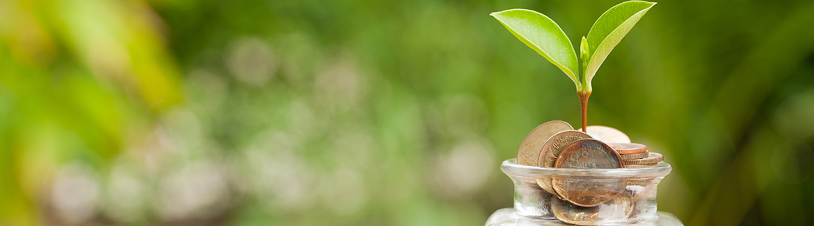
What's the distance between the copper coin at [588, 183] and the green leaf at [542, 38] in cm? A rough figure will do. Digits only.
6
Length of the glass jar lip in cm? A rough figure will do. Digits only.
6
